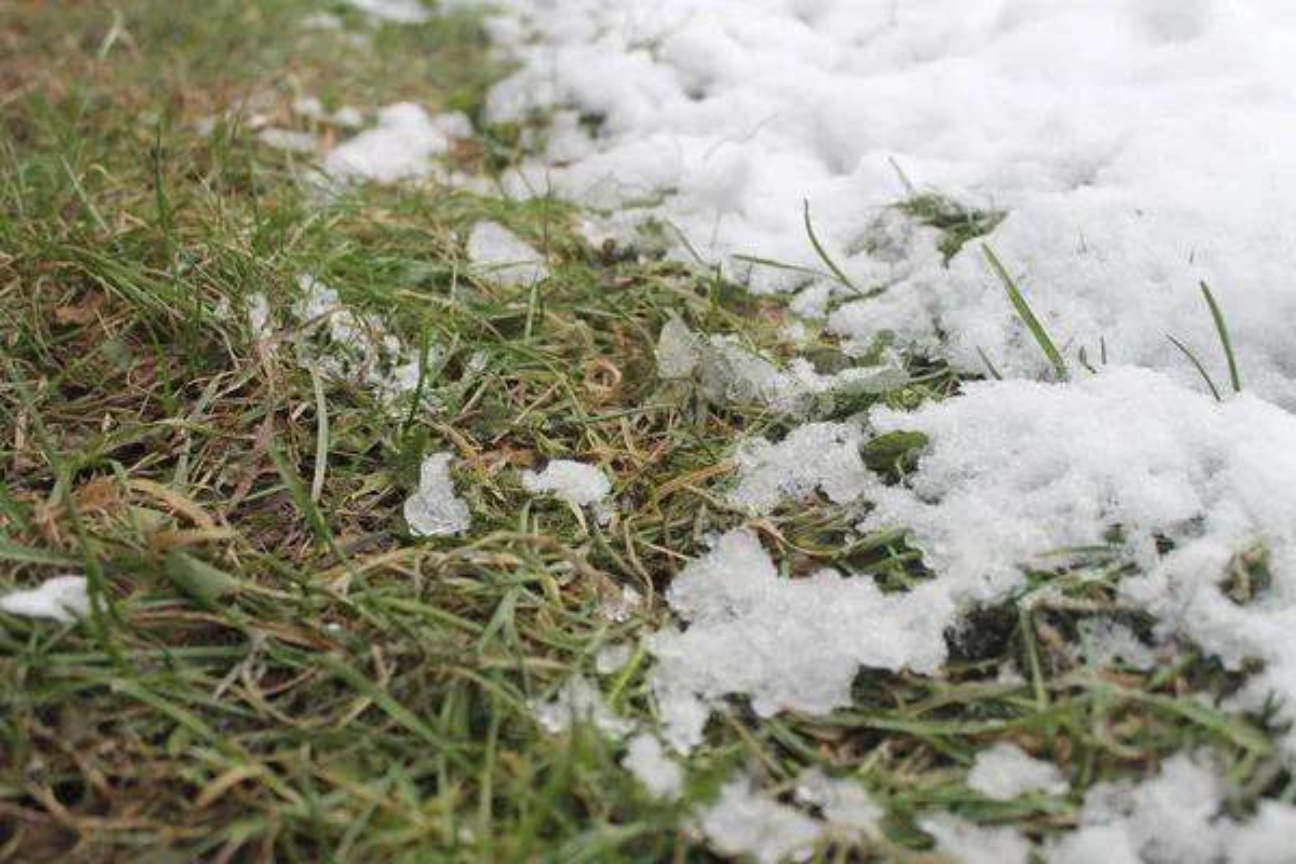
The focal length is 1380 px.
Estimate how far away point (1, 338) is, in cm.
42.2
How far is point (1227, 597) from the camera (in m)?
0.333
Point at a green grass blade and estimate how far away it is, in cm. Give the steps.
Position in the image: (1027, 314)
Edge pixels: (983, 245), (1065, 376)
Span in pixels = √((1065 − 983)² + (376 − 245)²) = 155 px
True span ≈ 4.5 cm
Depth = focal length × true span ÷ span in pixels = 1380 × 4.5 ÷ 155 = 40.1 cm
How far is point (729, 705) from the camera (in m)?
0.333
